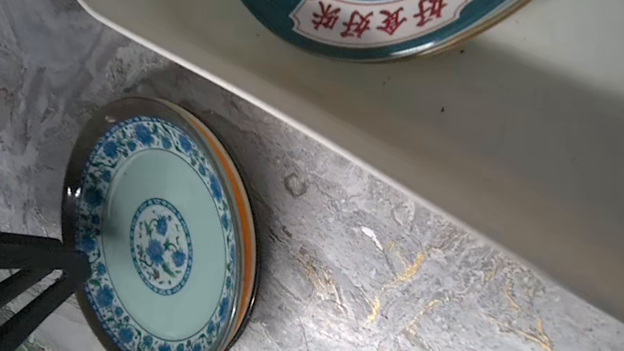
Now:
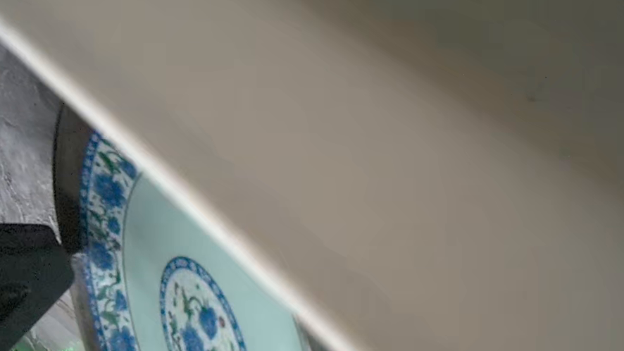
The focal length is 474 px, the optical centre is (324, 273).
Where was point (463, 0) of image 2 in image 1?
[328, 84]
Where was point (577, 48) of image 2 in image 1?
[367, 99]
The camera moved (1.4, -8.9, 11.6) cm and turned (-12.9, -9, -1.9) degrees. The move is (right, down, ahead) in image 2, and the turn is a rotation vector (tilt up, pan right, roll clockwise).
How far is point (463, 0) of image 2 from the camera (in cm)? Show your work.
Match in image 1: (328, 84)
Lens distortion: small, but non-square pixels can throw off triangulation
Estimated depth ~ 9.1 cm
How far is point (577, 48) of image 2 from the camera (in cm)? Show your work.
Match in image 1: (367, 99)
Lens distortion: small, but non-square pixels can throw off triangulation
Estimated depth ~ 8.2 cm
